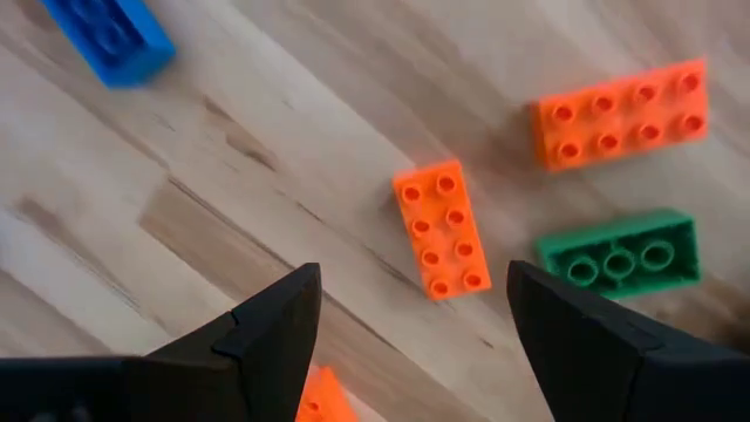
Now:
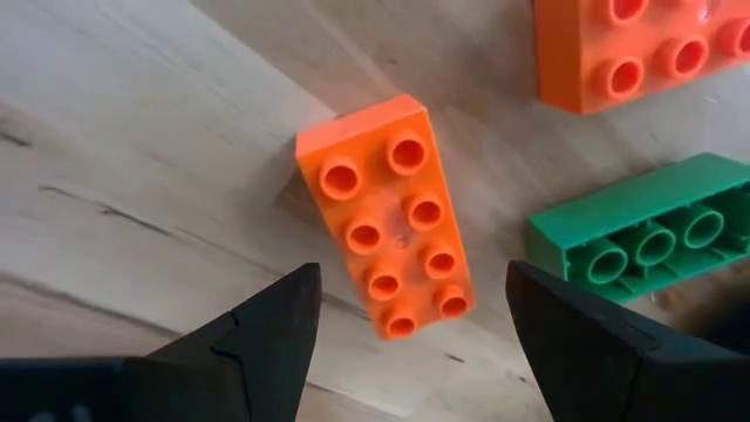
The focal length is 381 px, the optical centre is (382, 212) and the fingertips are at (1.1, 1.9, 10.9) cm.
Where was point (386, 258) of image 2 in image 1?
[432, 241]
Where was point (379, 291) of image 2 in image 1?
[427, 262]
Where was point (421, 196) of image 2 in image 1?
[452, 207]
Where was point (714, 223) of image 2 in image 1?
[663, 251]
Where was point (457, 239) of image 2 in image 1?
[476, 237]
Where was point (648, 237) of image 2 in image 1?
[611, 254]
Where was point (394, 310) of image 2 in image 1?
[436, 276]
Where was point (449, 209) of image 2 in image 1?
[470, 217]
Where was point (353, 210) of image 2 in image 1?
[417, 211]
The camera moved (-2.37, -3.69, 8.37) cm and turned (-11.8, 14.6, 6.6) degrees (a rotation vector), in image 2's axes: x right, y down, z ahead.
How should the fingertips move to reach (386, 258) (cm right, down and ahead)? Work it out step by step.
In image 1: (432, 241)
Lens distortion: small
Corrected for the turn = (432, 241) rotated by (11.8, -14.6, -6.6) degrees = (333, 162)
Shift in y = 162 - 258 = -96 px
Pixels from centre = 162 - 212 = -50 px
Depth = (focal length * move down - pixels from centre * move ahead) / shift = (381 * (-3.69) - (-50) * 8.37) / (-96) = (-1405.89 - (-418.5)) / (-96) = -987.39 / (-96) = 10.3 cm
Right of the camera = (x - centre x) * depth / focal length = (386 - 382) * 10.3 / 381 = 0.1 cm
Down from the camera = (y - centre y) * depth / focal length = (258 - 212) * 10.3 / 381 = 1.2 cm
From the fingertips = (right, down, depth) - fingertips = (0.1, 1.2, 10.3) - (1.1, 1.9, 10.9) = (-1.0, -0.7, -0.6) cm
Would the fingertips close on that exact spot? yes
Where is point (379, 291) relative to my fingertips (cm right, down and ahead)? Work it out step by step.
In image 1: (427, 262)
Lens distortion: small
Corrected for the turn = (427, 262) rotated by (11.8, -14.6, -6.6) degrees = (330, 183)
Shift in y = 183 - 291 = -108 px
Pixels from centre = 183 - 212 = -29 px
Depth = (focal length * move down - pixels from centre * move ahead) / shift = (381 * (-3.69) - (-29) * 8.37) / (-108) = (-1405.89 - (-242.73)) / (-108) = -1163.16 / (-108) = 10.8 cm
Right of the camera = (x - centre x) * depth / focal length = (379 - 382) * 10.8 / 381 = -0.1 cm
Down from the camera = (y - centre y) * depth / focal length = (291 - 212) * 10.8 / 381 = 2.2 cm
From the fingertips = (right, down, depth) - fingertips = (-0.1, 2.2, 10.8) - (1.1, 1.9, 10.9) = (-1.2, 0.3, -0.1) cm
Would the fingertips close on that exact spot? yes
